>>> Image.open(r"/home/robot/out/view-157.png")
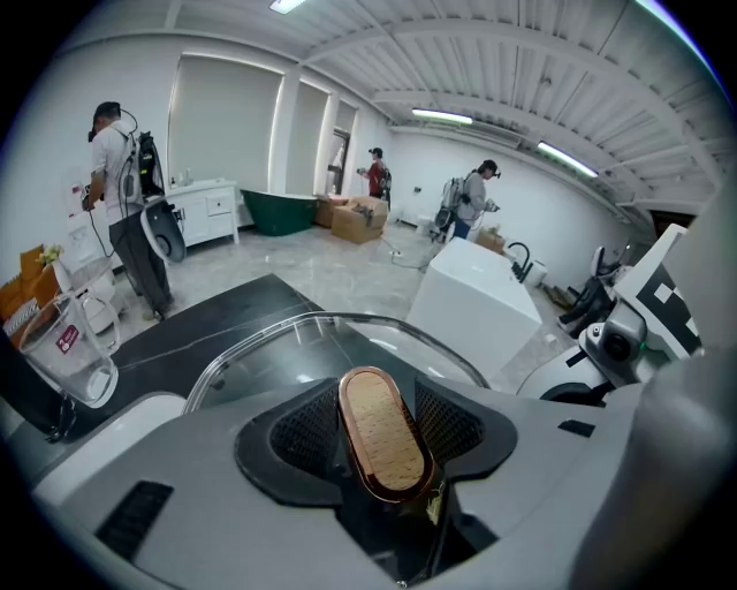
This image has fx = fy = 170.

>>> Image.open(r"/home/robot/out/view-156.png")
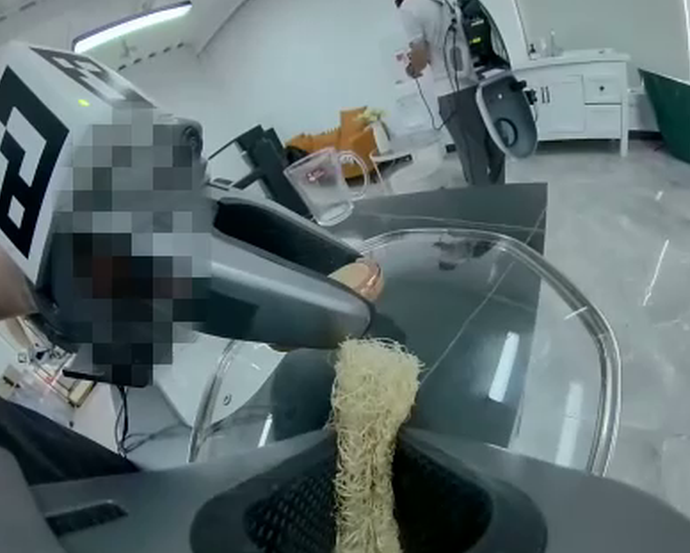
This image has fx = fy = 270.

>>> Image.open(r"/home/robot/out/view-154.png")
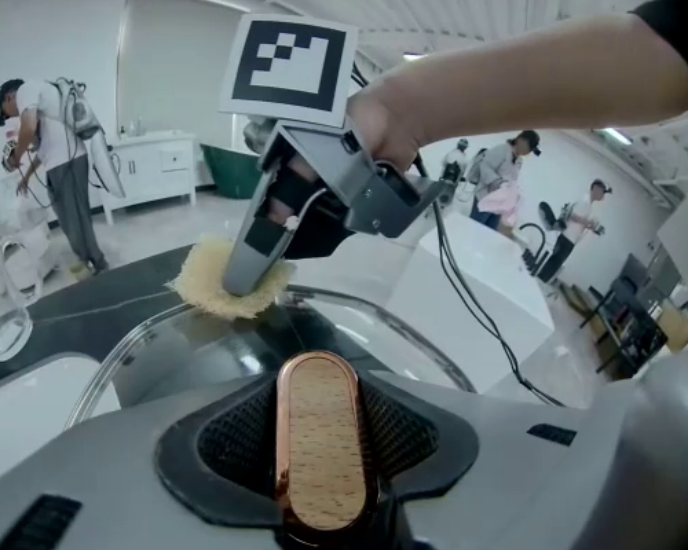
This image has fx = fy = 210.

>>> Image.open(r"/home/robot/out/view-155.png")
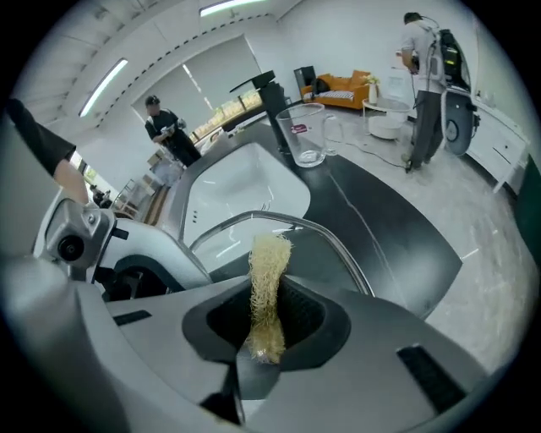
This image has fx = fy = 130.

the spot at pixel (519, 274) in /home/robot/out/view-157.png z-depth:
4.0 feet
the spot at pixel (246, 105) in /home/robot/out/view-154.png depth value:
0.3 feet
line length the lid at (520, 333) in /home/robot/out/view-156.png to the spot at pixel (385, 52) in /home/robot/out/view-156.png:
10.5 feet
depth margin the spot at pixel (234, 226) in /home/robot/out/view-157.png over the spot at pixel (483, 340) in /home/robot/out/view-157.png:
2.6 feet
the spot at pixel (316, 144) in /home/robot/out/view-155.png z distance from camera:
0.6 feet
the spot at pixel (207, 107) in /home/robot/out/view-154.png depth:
6.0 feet
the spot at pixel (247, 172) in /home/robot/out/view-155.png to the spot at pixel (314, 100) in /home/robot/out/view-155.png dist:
10.7 feet
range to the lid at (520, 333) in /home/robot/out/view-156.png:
0.5 feet
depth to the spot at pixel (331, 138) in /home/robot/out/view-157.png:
8.6 feet
